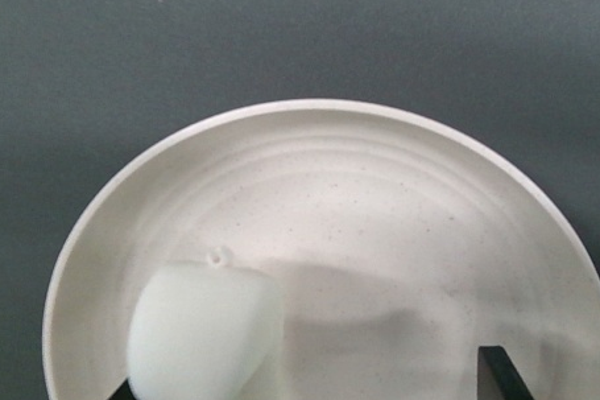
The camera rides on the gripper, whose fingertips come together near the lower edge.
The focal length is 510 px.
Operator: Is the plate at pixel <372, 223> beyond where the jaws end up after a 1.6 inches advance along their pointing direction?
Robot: no
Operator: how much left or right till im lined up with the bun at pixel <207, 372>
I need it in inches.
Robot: left: 1.1 inches
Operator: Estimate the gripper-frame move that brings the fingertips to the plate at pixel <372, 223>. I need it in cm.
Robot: right: 1.4 centimetres, up: 4.8 centimetres, forward: 2.3 centimetres
